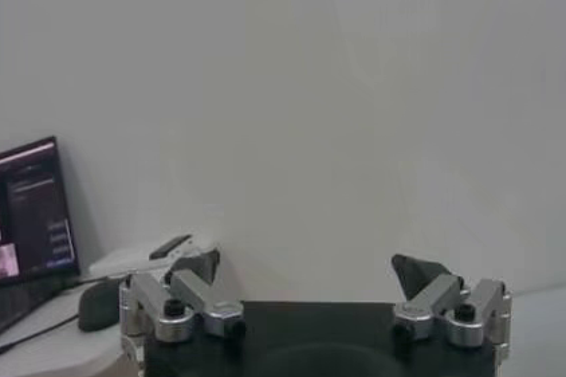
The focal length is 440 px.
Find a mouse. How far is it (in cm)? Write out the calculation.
Pixel: (98, 298)
Edges: (97, 329), (102, 282)
Span in the image = √((102 − 97)² + (329 − 282)²) = 47 px
Real span ≈ 5.8 cm
Depth = focal length × real span ÷ span in the image = 440 × 5.8 ÷ 47 = 54.3 cm
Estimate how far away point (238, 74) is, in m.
0.731
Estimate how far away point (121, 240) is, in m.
0.804
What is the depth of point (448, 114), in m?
0.675
